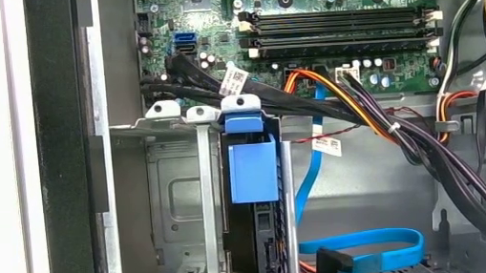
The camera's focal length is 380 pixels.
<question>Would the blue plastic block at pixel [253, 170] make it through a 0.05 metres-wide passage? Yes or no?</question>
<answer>Yes.</answer>
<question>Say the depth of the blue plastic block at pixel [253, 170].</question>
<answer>About 169 millimetres.</answer>
